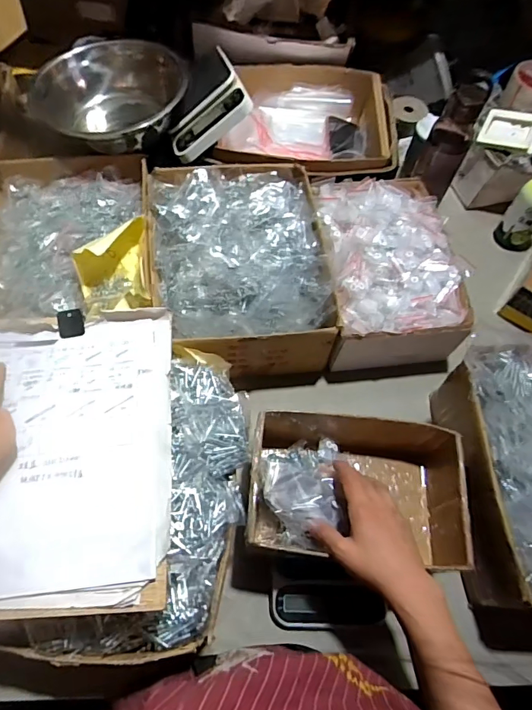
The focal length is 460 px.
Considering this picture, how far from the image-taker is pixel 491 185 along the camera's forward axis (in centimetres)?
84.9

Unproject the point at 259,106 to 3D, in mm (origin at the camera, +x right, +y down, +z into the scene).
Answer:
(-18, -461, 928)

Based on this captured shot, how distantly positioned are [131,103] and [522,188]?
0.662 meters

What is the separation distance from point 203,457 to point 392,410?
13.52 inches

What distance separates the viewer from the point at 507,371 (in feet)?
1.982

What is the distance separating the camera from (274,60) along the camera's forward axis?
2.858 ft

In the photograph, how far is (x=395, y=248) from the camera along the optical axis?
680 millimetres

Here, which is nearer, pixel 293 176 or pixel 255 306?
pixel 255 306

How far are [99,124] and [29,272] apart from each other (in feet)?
0.972

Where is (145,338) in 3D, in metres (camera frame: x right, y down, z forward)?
(-0.140, -0.015, 0.524)

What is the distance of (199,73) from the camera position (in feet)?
2.702

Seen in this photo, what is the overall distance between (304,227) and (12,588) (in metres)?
0.585

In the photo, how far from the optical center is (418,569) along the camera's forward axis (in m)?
0.462

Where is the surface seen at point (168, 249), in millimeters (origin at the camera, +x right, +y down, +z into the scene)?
(-143, -148, 680)

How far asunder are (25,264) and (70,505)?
0.434m

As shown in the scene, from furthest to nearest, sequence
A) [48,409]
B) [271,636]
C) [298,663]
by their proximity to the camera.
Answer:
[271,636] > [48,409] > [298,663]

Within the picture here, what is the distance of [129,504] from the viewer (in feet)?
1.391

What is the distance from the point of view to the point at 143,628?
426mm

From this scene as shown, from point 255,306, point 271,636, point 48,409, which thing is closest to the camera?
point 48,409

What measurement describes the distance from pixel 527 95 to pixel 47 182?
31.56 inches

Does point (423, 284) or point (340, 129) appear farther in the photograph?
point (340, 129)

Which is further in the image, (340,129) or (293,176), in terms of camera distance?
(340,129)

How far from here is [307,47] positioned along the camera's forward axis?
85.0 centimetres
